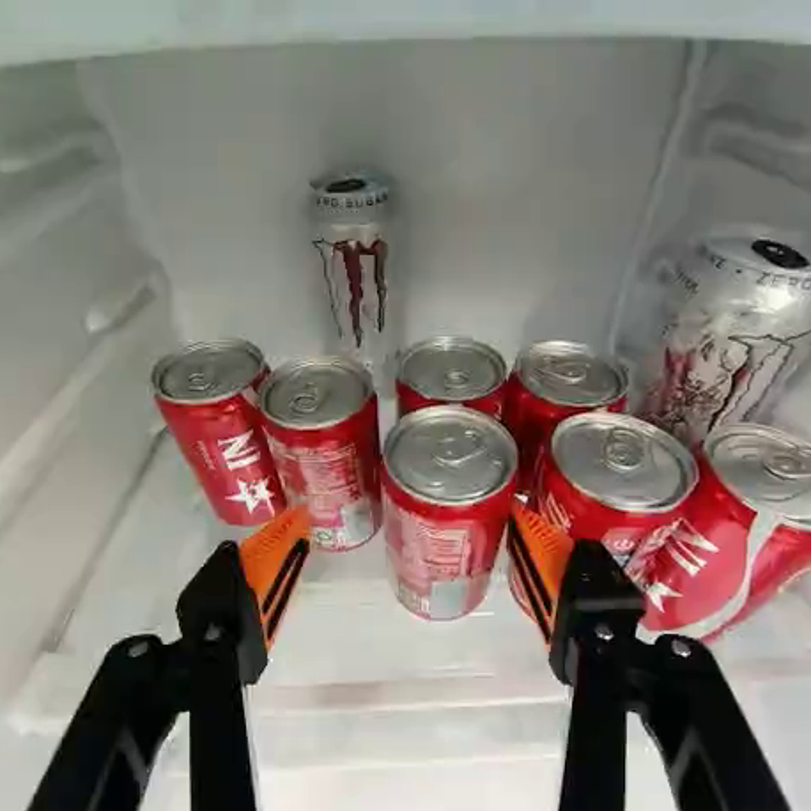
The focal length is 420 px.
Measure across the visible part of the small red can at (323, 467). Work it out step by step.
Actual size ~ 11.2 cm
Edges: (315, 357), (329, 550)
Size in pixels = sqrt((329 - 315)**2 + (550 - 357)**2) = 194 px
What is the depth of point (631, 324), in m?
0.351
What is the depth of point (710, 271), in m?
0.183
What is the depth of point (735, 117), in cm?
24.1
